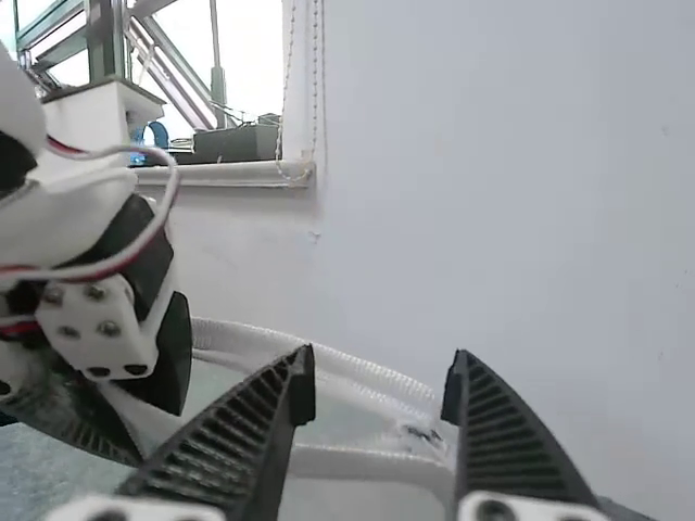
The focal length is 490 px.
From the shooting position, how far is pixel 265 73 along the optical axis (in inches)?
40.28

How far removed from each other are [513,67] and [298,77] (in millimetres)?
284

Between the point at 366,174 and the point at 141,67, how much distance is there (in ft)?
4.188

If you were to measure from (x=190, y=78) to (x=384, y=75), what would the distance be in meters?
1.109

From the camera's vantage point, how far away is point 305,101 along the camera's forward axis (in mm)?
592

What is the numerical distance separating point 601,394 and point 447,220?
195mm

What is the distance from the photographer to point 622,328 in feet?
1.213

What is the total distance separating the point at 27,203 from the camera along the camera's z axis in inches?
4.60

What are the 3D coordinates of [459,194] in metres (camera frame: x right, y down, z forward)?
(0.094, -0.061, 0.454)

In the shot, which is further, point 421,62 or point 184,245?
point 184,245

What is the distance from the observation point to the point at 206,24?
3.851 ft

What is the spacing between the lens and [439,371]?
0.495 metres

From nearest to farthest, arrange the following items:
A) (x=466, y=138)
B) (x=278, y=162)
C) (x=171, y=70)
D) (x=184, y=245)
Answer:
(x=466, y=138) < (x=278, y=162) < (x=184, y=245) < (x=171, y=70)

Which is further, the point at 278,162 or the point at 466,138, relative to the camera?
the point at 278,162

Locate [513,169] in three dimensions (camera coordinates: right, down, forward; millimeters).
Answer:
(131, -77, 415)

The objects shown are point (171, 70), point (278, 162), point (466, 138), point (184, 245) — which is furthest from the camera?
point (171, 70)

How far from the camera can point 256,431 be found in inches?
3.74

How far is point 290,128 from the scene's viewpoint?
24.28 inches

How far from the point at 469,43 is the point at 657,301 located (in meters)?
0.262

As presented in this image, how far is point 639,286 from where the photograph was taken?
359 mm

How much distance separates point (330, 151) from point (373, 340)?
223mm

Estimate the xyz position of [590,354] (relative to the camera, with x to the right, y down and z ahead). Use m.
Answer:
(0.183, 0.074, 0.389)

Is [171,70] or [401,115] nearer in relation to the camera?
[401,115]
